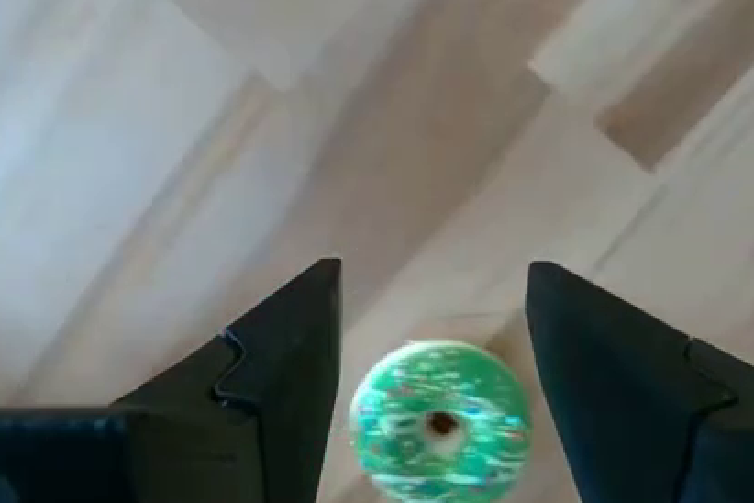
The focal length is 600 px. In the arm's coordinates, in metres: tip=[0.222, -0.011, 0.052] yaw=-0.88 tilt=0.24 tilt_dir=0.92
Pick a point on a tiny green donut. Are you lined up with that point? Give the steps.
Tiny green donut: at (441, 423)
Spot straight below the gripper: (439, 237)
Offset right in the image ≈ 0.001 m
Offset up in the image ≈ -0.050 m
Image right, in the arm's axes = (cos(yaw), sin(yaw)) = (cos(-0.88), sin(-0.88)) = (0.637, -0.771)
Image up, in the arm's axes = (-sin(yaw), cos(yaw)) = (0.771, 0.637)
Move = offset right * image right + offset up * image up = 0.001 * (0.637, -0.771) + (-0.050) * (0.771, 0.637) = (-0.038, -0.033) m
Target = tip + move = (0.222, -0.011) + (-0.038, -0.033) = (0.184, -0.044) m
Distance to move = sqrt((-0.038)^2 + (-0.033)^2) = 0.050 m
Lined up (within 0.02 m)? 0.050 >= 0.02, so no
